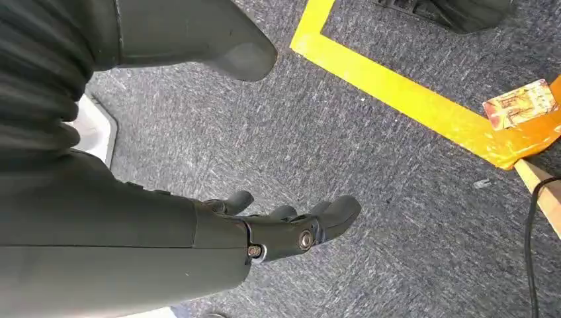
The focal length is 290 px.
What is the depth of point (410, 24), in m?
0.737
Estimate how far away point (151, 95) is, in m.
1.410
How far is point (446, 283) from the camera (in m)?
0.754
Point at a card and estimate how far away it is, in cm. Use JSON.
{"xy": [518, 105], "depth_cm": 63.2}
